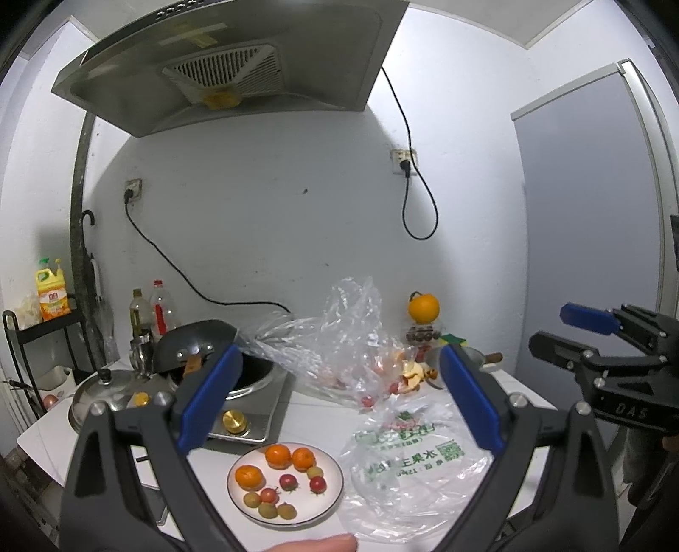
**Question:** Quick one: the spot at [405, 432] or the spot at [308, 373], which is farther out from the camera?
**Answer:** the spot at [308, 373]

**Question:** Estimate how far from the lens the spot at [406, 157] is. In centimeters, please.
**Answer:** 79.7cm

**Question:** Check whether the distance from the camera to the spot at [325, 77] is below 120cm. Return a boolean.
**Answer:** true

